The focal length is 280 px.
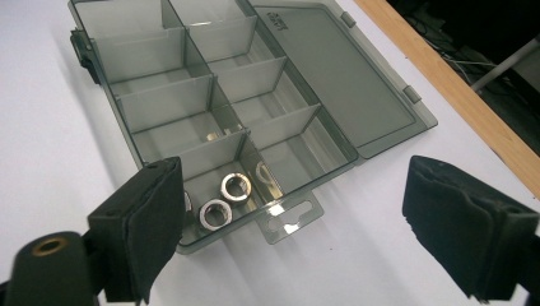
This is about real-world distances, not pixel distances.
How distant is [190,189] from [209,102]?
0.069 metres

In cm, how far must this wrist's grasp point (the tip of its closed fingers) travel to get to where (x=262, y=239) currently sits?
9.4

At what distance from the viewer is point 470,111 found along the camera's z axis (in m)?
0.322

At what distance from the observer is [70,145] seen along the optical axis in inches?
7.22

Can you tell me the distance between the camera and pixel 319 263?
19.3cm

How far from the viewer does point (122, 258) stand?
60mm

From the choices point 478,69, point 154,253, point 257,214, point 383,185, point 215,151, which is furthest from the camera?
point 478,69

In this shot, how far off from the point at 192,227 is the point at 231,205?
28mm

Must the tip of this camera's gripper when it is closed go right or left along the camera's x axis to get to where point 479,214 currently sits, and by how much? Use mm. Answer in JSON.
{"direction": "right", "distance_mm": 40}

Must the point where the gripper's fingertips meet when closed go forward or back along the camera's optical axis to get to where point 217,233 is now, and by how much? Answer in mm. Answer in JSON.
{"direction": "forward", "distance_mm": 32}

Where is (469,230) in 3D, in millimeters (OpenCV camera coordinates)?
(49, 19, 67)

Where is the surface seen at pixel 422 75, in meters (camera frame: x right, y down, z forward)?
(0.181, -0.091, 0.327)

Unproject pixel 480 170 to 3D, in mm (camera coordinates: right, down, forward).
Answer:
(217, 18, 282)

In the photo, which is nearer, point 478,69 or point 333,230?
point 333,230

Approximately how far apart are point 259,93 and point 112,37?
0.380ft

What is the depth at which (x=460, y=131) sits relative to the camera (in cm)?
30.1

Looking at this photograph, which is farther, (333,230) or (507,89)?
(507,89)

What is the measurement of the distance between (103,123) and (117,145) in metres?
0.022

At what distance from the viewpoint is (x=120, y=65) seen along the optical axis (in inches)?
7.90

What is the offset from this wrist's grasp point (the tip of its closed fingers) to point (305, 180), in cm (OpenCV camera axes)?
(1.9, 1.5, 10.7)

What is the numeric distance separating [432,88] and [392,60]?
0.056 m

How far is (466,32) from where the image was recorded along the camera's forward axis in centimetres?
153.1

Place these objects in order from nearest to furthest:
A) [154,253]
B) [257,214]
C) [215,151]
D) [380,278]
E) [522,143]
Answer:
[154,253] → [257,214] → [215,151] → [380,278] → [522,143]

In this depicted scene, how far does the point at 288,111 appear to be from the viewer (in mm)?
247

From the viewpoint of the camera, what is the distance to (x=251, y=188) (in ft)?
0.661

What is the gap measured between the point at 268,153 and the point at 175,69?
0.105 m

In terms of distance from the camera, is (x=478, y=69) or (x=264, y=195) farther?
(x=478, y=69)
